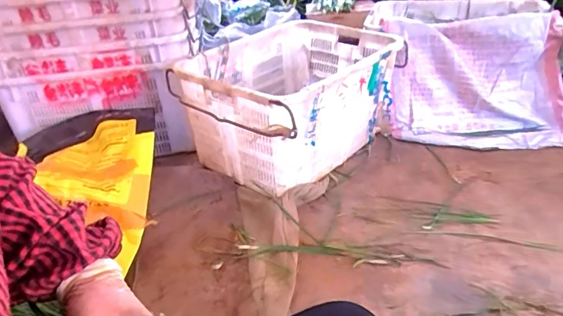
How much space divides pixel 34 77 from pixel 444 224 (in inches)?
53.32

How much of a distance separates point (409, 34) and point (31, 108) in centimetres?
135.0

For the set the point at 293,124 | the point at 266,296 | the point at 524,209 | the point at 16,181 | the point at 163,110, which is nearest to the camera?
the point at 16,181

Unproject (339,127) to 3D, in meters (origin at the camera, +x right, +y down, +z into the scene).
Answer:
(0.183, -0.097, 1.414)

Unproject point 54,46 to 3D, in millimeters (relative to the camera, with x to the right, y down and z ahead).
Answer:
(-721, -354, 1417)

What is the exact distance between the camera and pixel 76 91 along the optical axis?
1502mm

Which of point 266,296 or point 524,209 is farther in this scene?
point 524,209

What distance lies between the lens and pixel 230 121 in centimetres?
125.9

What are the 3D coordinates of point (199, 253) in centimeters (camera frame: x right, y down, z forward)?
(-22.1, 25.7, 119.3)

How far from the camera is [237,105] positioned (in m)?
1.242

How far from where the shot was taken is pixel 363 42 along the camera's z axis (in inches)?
68.04

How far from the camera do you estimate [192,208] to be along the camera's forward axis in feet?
4.535

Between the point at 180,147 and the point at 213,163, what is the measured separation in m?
0.192

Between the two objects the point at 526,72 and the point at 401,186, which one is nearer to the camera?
the point at 401,186

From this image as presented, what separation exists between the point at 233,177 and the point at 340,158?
362mm

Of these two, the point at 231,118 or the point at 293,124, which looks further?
the point at 231,118

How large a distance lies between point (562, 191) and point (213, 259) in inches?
41.73

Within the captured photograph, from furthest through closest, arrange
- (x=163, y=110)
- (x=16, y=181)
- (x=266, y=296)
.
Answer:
(x=163, y=110)
(x=266, y=296)
(x=16, y=181)

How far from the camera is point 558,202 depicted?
131.0cm

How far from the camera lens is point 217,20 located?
7.011 feet

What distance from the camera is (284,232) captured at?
1.214 meters

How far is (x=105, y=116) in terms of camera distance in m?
1.491

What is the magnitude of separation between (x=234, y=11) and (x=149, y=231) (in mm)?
1272
